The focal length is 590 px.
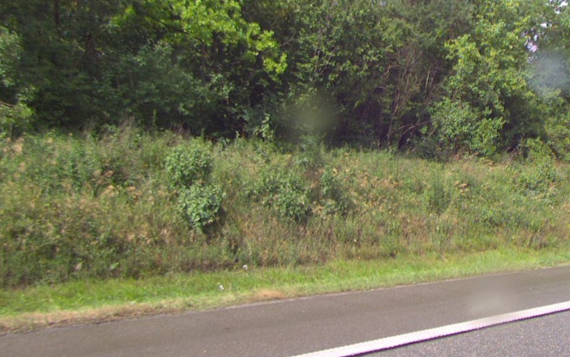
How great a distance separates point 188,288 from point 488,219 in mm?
10049

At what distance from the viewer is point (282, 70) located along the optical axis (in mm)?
19007

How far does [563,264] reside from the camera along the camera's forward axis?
43.7 ft

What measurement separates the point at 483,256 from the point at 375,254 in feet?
11.1

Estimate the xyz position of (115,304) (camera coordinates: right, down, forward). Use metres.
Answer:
(-2.43, 1.77, 9.05)

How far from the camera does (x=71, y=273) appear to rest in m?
10.5

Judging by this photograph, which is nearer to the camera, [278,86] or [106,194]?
[106,194]

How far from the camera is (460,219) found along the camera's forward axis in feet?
53.7

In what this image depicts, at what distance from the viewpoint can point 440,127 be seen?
24.6 metres

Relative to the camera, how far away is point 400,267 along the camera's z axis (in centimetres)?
1336

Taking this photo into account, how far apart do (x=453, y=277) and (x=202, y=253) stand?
486cm

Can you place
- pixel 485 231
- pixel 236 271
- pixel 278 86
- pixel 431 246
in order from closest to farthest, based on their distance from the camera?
pixel 236 271 → pixel 431 246 → pixel 485 231 → pixel 278 86

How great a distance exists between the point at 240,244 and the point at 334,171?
3.17 meters

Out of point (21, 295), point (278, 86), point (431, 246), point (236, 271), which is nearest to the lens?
point (21, 295)

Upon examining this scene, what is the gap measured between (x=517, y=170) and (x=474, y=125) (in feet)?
8.09

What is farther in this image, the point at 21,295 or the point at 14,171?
the point at 14,171

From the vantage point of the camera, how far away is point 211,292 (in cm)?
1010

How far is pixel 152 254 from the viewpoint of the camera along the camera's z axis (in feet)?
37.2

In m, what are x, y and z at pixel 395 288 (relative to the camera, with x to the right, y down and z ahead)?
(1.87, 1.78, 9.79)

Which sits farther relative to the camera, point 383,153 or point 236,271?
point 383,153

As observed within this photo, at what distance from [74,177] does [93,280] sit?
2.67m

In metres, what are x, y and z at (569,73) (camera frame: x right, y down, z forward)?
(17.67, -6.30, 34.90)

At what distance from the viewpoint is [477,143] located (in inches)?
901
